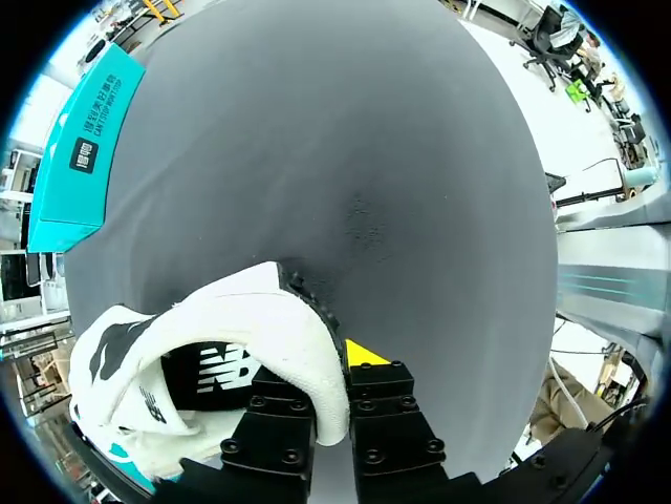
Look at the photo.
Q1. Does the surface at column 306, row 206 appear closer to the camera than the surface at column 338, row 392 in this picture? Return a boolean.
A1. false

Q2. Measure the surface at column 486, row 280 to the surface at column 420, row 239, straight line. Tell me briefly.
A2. Estimated: 9 centimeters.

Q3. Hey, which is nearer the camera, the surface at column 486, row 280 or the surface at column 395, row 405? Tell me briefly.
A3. the surface at column 395, row 405

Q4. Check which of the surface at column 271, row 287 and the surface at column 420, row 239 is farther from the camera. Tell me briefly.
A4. It would be the surface at column 420, row 239.

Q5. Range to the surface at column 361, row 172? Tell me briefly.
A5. The depth is 19 centimeters.

